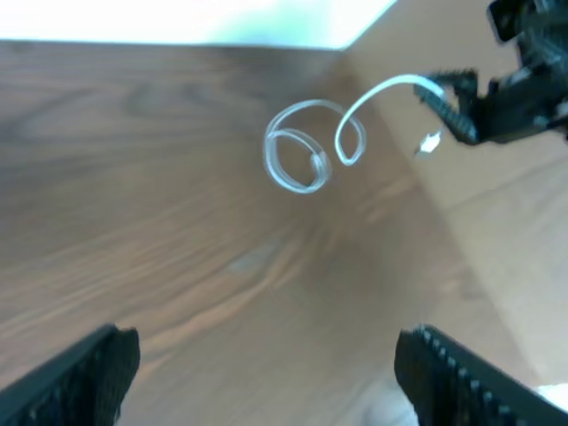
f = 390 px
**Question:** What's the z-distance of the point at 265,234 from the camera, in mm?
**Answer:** Roughly 480 mm.

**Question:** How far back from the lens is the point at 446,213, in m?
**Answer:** Somewhere near 0.815 m.

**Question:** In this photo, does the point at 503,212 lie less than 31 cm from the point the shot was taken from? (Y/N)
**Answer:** N

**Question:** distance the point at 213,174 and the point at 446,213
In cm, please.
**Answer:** Around 55.2 cm, point to point.

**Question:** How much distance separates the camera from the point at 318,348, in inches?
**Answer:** About 18.1 in.

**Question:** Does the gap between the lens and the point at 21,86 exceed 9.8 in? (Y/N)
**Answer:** Y

